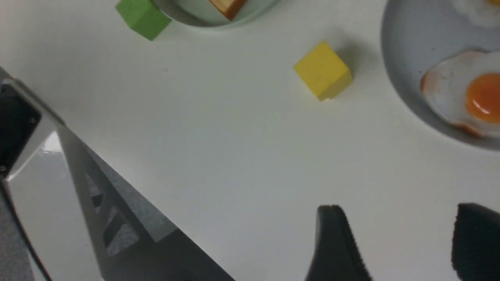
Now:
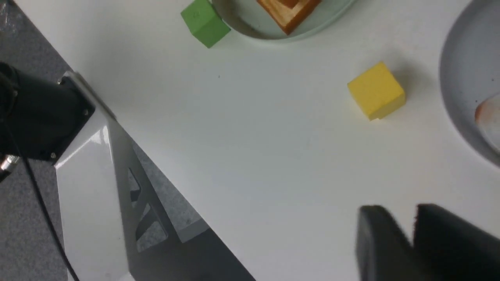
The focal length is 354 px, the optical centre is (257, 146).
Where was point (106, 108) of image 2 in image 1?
[53, 114]
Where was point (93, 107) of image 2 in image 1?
[40, 114]
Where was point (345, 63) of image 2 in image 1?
[290, 44]
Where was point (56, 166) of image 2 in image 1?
[8, 179]
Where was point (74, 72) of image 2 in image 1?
[13, 78]
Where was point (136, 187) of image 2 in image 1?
[98, 192]
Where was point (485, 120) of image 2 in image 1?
[430, 90]
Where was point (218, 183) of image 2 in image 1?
[177, 180]
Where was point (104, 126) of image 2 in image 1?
[54, 132]
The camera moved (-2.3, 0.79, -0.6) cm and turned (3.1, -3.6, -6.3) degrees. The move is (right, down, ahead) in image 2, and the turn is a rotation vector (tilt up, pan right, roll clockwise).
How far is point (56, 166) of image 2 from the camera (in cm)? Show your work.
Match in image 1: (8, 179)
Lens distortion: small
With the camera's turn undone = (8, 179) rotated by (-3.1, 3.6, 6.3) degrees = (36, 171)
Shift in x = 36 - 56 = -20 px
Pixels from centre = 36 - 257 = -221 px
Depth = (focal length × move right - pixels from centre × move ahead) / shift = (354 × (-2.3) - (-221) × (-0.6)) / (-20) = (-814.2 - 132.6) / (-20) = -946.8 / (-20) = 47.3 cm
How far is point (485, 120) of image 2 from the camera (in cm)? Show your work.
Match in image 1: (430, 90)
Lens distortion: small
With the camera's turn undone = (430, 90) rotated by (-3.1, 3.6, 6.3) degrees = (462, 129)
Shift in x = 462 - 485 = -23 px
Pixels from centre = 462 - 257 = 205 px
Depth = (focal length × move right - pixels from centre × move ahead) / shift = (354 × (-2.3) - 205 × (-0.6)) / (-23) = (-814.2 - (-123)) / (-23) = -691.2 / (-23) = 30.1 cm
